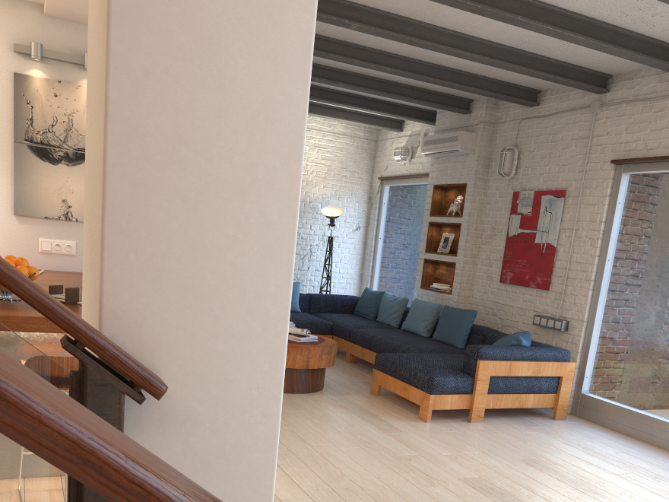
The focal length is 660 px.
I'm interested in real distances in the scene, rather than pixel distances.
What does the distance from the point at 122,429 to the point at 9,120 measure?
4415 mm

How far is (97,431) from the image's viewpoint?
53 centimetres

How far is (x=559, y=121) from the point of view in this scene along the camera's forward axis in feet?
22.1

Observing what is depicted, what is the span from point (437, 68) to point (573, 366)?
3.00m

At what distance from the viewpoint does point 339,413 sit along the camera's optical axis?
5.29 m

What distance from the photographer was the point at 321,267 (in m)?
9.91

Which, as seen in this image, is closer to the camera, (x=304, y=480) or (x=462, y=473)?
(x=304, y=480)

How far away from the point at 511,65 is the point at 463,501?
3.67m

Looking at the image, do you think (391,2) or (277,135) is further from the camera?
(391,2)

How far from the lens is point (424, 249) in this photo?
8.36 m

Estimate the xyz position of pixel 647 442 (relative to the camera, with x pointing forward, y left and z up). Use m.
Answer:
(5.31, -2.61, -1.57)

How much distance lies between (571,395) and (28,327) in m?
4.89

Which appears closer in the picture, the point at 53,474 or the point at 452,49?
the point at 53,474

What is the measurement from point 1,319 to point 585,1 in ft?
13.1

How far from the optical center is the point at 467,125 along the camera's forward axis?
783 cm

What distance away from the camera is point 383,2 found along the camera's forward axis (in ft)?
16.7

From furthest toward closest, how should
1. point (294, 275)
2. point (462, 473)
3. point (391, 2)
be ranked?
point (294, 275), point (391, 2), point (462, 473)

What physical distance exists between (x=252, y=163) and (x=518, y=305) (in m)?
5.78

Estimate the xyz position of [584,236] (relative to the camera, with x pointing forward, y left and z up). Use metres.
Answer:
(6.23, -2.31, 0.13)

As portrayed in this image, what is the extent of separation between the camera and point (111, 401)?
138 centimetres

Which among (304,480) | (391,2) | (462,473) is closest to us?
(304,480)

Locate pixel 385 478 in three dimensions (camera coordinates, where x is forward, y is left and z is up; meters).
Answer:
(3.85, -0.31, -1.37)

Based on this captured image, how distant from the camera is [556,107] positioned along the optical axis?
681cm
